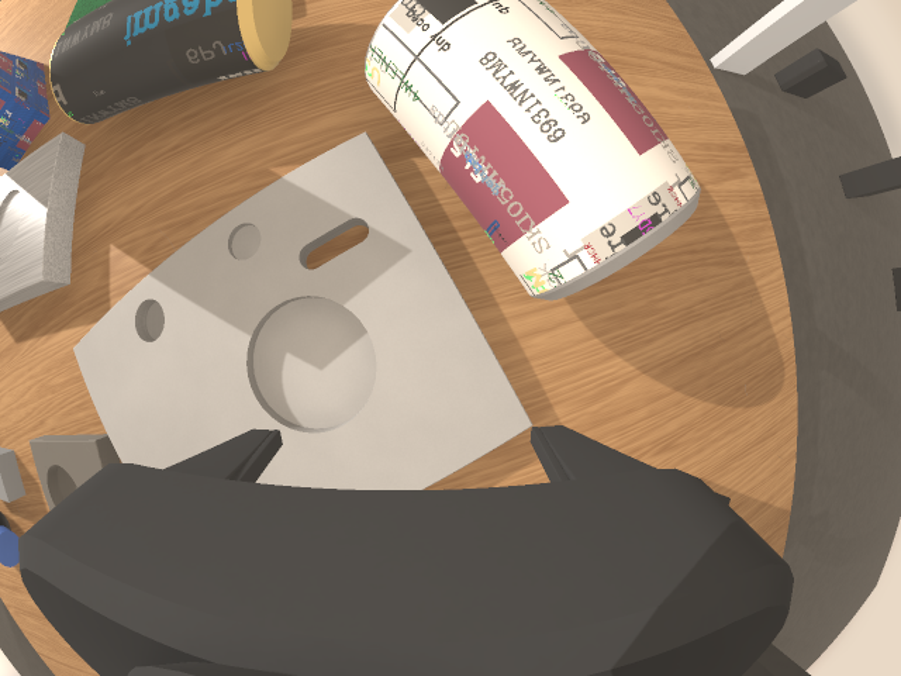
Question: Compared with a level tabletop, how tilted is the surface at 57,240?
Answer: Roughly 90°

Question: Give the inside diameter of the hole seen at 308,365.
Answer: Roughly 5 cm

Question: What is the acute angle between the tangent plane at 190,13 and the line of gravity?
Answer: Roughly 50°

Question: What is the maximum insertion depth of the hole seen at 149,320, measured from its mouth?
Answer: Roughly 1 cm

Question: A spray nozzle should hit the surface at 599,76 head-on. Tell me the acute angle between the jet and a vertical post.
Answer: Roughly 12°

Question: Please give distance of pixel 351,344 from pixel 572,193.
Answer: Roughly 10 cm

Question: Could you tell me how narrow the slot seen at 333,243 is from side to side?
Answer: Roughly 1 cm

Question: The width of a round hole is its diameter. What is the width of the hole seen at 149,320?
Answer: Roughly 2 cm

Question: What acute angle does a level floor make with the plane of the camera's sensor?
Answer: Roughly 7°

